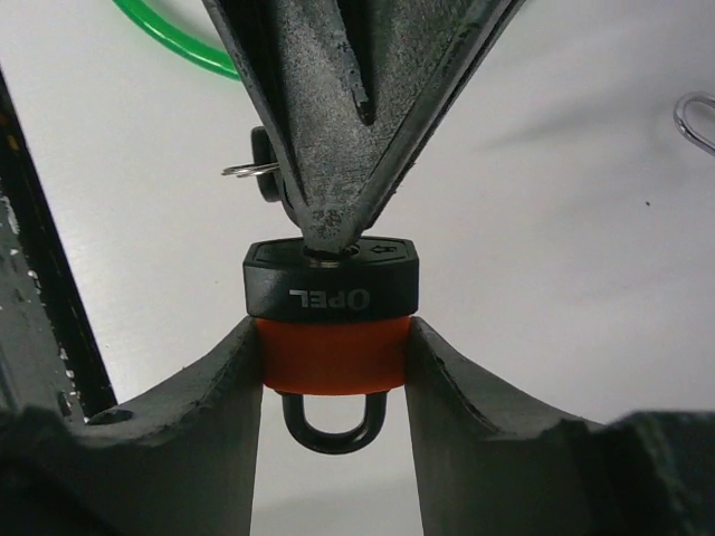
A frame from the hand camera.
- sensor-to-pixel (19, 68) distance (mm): 274
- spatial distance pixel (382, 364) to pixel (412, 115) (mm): 67
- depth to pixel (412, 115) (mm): 95
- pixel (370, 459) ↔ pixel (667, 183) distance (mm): 232
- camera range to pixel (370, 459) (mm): 297
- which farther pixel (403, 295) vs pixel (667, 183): pixel (667, 183)
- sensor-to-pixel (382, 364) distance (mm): 131
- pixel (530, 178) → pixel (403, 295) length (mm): 176
